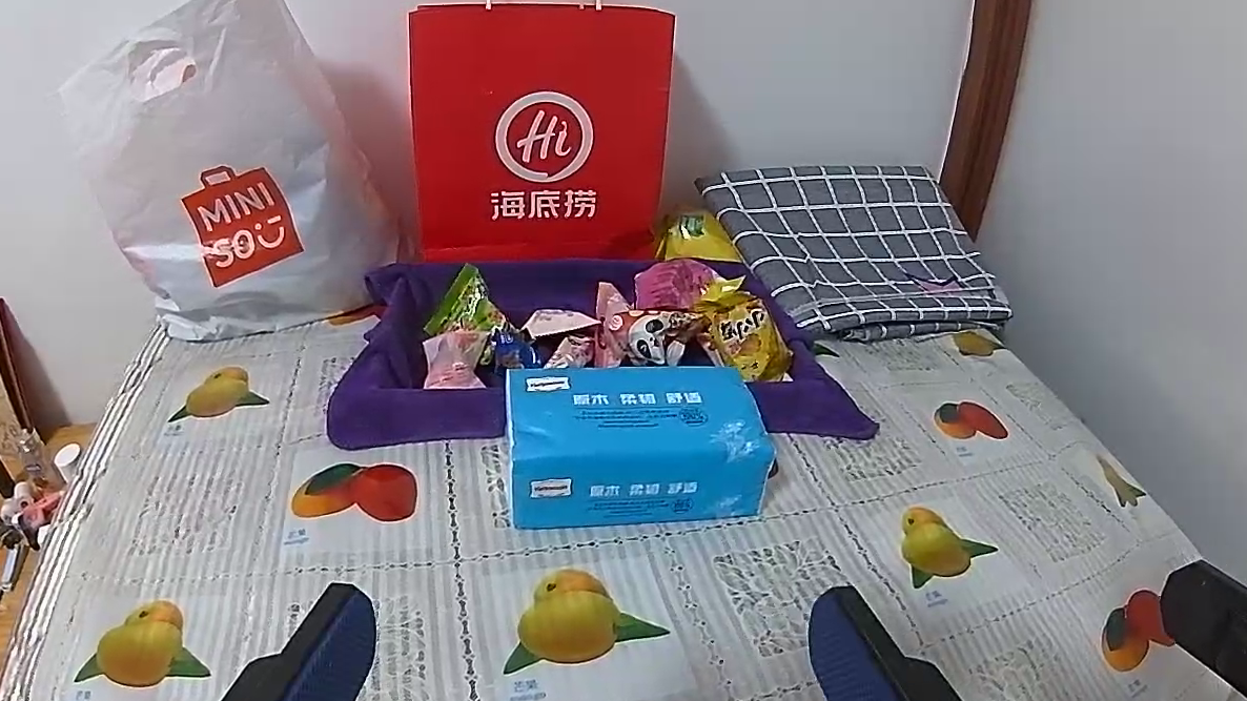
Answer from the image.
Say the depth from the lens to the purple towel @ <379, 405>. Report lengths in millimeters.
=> 418 mm
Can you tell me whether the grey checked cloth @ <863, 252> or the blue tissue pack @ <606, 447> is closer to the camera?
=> The blue tissue pack
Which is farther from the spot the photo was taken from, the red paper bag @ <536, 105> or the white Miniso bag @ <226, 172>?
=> The red paper bag
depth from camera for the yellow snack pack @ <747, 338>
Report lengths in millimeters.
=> 460 mm
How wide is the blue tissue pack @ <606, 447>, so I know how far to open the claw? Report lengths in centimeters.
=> 9.7 cm
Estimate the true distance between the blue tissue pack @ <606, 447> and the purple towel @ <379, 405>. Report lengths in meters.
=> 0.163 m
